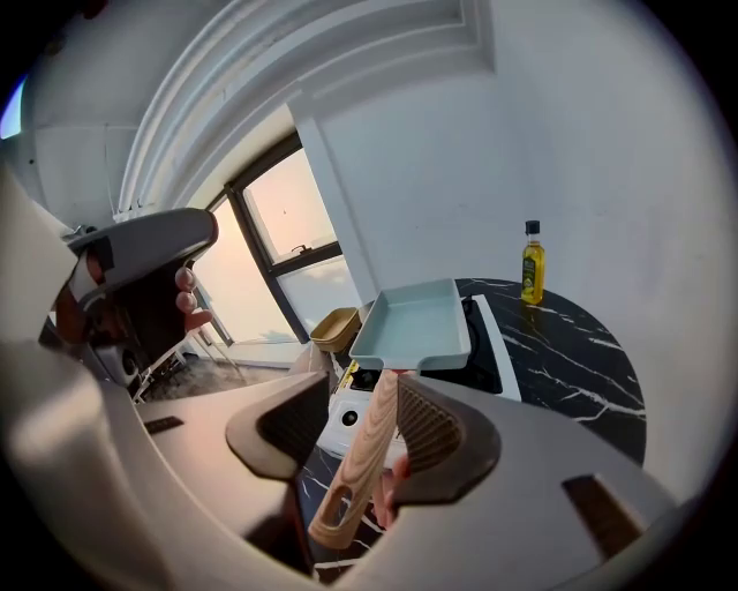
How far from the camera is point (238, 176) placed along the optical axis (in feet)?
3.584

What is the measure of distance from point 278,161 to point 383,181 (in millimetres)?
867

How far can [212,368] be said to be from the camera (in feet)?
6.860

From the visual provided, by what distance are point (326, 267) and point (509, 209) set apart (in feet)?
4.122

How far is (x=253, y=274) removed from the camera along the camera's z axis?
1.588 metres

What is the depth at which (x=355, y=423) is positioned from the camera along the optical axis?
201 mm

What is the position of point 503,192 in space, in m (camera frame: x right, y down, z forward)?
(0.637, -0.467, 0.633)

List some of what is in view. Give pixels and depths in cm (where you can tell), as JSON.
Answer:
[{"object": "yellow oil bottle", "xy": [531, 264]}, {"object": "tan dish", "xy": [337, 327]}, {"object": "pale blue rectangular frying pan", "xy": [415, 324], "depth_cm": 31.1}, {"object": "white stove", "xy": [490, 338], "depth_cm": 24.0}]

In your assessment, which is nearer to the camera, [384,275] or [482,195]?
[482,195]

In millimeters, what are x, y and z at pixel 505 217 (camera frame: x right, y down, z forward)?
(669, -359, 681)

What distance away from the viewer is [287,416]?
0.069m

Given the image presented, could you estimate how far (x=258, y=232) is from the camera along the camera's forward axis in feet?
4.443

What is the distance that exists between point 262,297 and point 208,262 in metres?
0.947

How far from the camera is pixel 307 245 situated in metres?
1.322

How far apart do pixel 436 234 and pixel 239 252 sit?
177.7 cm

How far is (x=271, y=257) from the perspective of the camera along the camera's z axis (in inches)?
57.15

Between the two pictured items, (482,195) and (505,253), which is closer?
(482,195)

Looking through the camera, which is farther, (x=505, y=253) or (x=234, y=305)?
(x=234, y=305)
